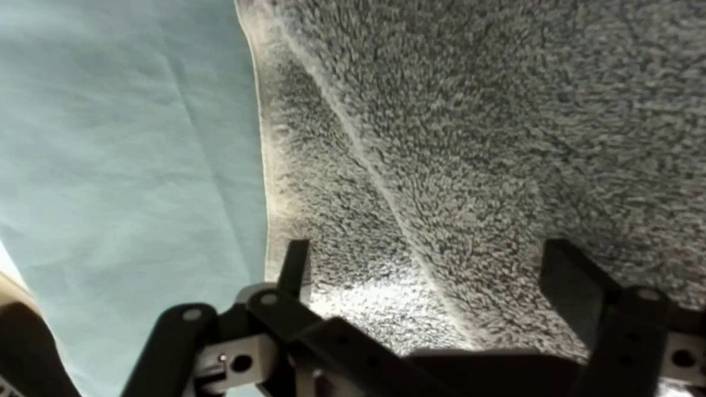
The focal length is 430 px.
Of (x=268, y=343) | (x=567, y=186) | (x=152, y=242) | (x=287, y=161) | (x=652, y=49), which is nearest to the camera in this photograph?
(x=268, y=343)

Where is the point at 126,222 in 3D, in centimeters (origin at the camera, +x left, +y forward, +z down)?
(11.5, 21.9, 1.2)

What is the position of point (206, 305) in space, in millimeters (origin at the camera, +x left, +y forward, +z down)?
(38, 112, 28)

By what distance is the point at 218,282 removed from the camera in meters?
0.220

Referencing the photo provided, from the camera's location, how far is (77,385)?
10.84 inches

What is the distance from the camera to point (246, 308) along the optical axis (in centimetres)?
11.2

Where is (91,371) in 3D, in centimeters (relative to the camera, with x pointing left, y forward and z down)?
(15.9, 26.1, 10.5)

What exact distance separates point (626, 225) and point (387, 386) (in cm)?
11.8

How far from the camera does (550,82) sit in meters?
0.147

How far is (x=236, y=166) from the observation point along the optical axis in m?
0.201

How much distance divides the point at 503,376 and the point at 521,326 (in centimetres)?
9.5

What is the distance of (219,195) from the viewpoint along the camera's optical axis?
20.7 cm

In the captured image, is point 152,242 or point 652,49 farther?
point 152,242

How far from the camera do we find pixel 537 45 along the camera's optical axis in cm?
14.4

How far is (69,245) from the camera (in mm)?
233

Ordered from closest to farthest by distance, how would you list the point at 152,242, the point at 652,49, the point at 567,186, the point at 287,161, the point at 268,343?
the point at 268,343 < the point at 652,49 < the point at 567,186 < the point at 287,161 < the point at 152,242

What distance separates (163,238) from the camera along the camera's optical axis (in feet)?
0.714

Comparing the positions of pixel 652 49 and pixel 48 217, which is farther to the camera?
pixel 48 217

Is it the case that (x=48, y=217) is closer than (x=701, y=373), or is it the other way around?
(x=701, y=373)

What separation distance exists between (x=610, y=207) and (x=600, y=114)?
0.033 m

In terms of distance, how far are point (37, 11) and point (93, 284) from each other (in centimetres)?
13.9

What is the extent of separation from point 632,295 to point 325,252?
4.81 inches

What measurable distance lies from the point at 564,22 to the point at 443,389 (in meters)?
0.121
